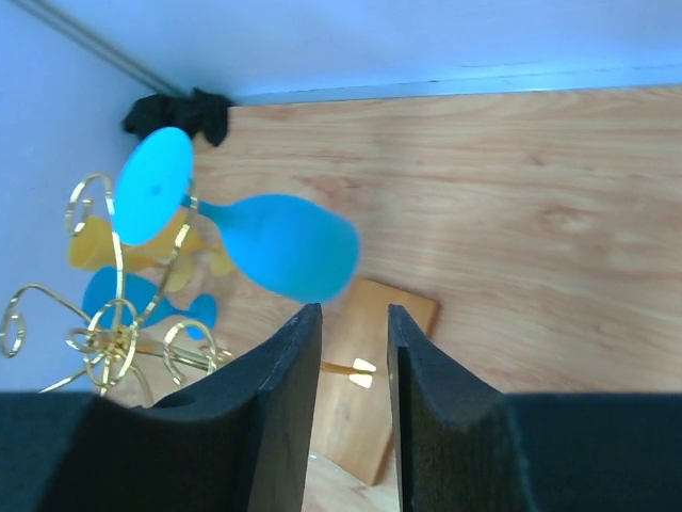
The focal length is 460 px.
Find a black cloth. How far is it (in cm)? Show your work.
Position in the image: (195, 114)
Edge pixels: (130, 110), (229, 119)
Apparent span = sqrt((229 - 130)**2 + (119 - 110)**2) = 99 px
Physical span ~ 18.5 cm
Depth = focal length * physical span / apparent span = 460 * 18.5 / 99 = 86.0 cm
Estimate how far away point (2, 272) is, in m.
0.75
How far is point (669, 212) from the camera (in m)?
0.43
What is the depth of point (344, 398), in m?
0.54
